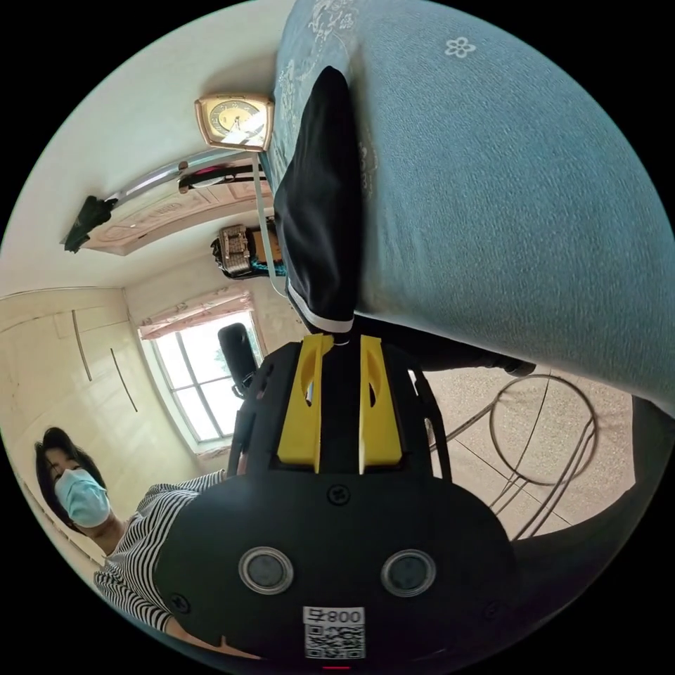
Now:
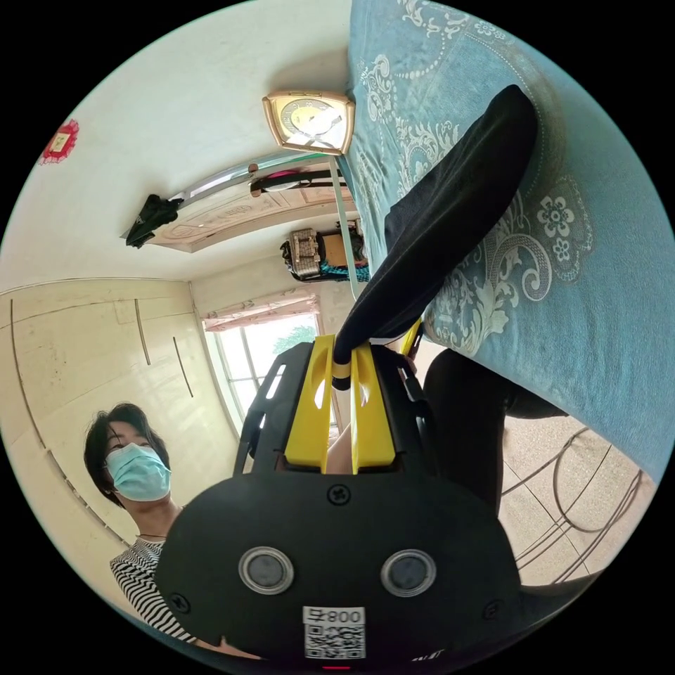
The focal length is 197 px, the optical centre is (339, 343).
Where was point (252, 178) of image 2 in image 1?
[180, 175]
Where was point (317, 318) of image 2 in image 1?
[252, 316]
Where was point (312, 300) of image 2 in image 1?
[245, 297]
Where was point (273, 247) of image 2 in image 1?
[204, 245]
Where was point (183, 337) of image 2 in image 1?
[121, 348]
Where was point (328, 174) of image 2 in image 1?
[250, 169]
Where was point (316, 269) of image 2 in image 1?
[246, 265]
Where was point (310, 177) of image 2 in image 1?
[234, 172]
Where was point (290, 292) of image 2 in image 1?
[223, 290]
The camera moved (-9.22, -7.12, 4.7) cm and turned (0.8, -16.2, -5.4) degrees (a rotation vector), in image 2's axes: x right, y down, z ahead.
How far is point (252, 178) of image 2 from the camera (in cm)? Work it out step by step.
In image 1: (180, 175)
Lens distortion: too large to triangulate
Depth ≈ 74.9 cm
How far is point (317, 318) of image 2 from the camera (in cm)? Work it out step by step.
In image 1: (252, 316)
Lens distortion: small
Corrected for the turn = (252, 316) rotated by (-0.8, 16.2, 5.4) degrees = (315, 316)
Parallax in x = 315 - 317 = -2 px, too small to triangulate
Depth ≈ 275.1 cm
